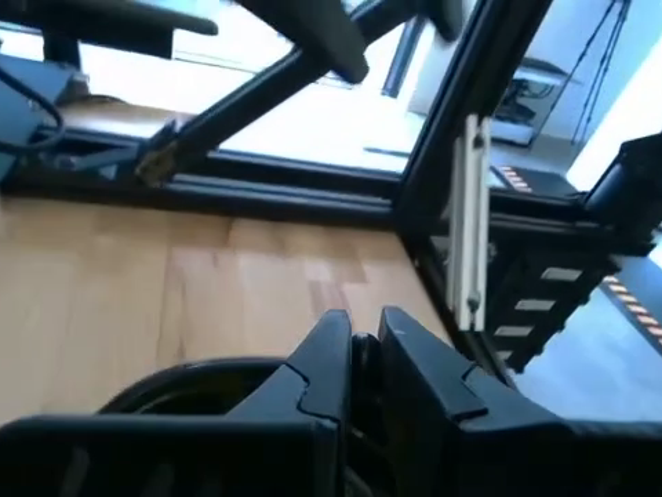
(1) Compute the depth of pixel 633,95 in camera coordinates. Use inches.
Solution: 95.3in.
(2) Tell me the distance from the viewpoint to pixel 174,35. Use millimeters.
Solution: 492mm.
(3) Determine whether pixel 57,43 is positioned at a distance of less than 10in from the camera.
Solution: No.
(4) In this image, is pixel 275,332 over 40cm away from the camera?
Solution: No.
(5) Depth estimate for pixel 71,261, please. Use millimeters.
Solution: 268mm.
